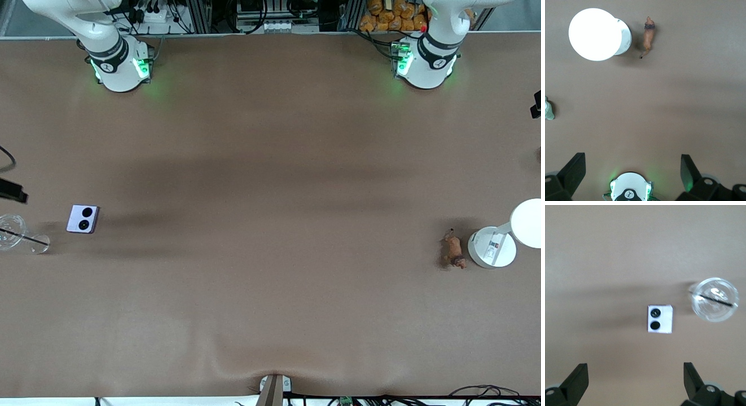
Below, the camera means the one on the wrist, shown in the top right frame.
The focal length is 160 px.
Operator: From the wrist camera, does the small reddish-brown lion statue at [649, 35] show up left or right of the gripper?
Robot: right
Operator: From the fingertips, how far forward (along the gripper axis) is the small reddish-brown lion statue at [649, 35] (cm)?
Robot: 37.3
